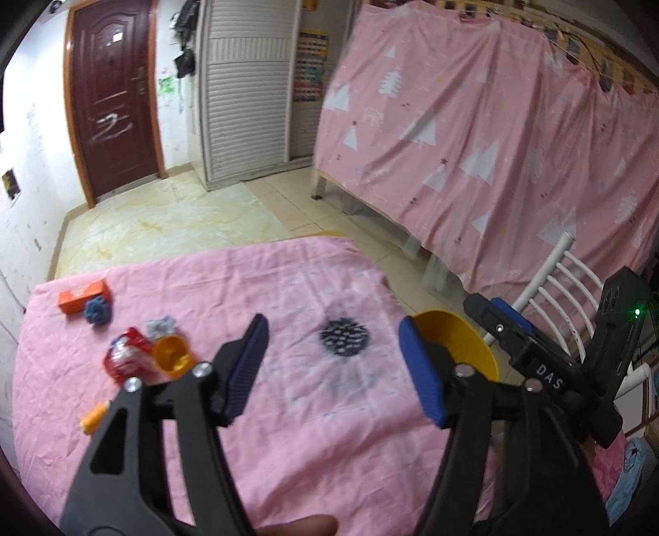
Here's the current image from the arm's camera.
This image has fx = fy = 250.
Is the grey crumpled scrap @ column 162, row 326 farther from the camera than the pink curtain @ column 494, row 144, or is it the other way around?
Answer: I think the pink curtain.
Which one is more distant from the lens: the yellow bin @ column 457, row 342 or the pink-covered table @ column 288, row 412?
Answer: the yellow bin
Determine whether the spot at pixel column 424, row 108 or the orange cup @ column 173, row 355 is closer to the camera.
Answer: The orange cup @ column 173, row 355, it seems.
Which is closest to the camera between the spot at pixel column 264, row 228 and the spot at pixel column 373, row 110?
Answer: Going with the spot at pixel column 373, row 110.
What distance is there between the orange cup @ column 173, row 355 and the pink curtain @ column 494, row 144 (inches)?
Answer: 50.8 inches
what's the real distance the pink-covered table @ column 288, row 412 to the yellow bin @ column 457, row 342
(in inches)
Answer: About 15.3 inches.
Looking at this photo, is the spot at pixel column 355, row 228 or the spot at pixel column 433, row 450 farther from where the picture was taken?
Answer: The spot at pixel column 355, row 228 is further.
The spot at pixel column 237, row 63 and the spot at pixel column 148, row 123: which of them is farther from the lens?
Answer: The spot at pixel column 148, row 123 is the more distant one.
